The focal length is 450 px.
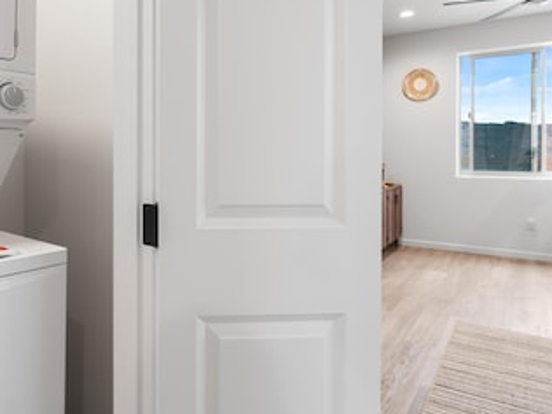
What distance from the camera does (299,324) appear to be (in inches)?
42.6

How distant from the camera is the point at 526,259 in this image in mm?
5621

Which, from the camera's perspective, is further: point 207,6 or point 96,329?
point 96,329

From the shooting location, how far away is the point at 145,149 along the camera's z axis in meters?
1.00

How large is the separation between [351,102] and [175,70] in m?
0.40

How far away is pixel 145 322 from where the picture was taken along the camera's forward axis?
1068 millimetres

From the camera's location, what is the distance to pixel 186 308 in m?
1.04

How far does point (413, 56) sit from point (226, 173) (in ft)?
18.0

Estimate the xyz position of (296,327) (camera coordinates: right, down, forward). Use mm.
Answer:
(30, 263, 1081)

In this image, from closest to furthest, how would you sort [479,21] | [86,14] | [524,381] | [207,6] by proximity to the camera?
[207,6]
[86,14]
[524,381]
[479,21]

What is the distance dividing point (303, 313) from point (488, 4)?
4.78 metres

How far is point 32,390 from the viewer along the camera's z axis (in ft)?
3.56

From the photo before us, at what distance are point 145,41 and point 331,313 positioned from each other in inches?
29.4

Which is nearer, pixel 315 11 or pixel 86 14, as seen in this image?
pixel 315 11

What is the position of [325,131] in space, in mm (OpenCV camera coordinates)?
(101, -173, 1038)

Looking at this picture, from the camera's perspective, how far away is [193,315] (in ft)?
3.42

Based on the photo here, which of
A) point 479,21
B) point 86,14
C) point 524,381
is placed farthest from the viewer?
point 479,21

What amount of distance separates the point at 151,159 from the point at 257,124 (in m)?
0.26

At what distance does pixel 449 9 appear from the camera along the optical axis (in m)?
4.88

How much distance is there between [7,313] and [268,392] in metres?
0.63

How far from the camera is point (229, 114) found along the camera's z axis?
99cm

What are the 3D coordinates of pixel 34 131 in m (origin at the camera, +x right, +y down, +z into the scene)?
(-0.99, -0.30, 1.67)

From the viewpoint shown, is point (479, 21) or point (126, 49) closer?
point (126, 49)
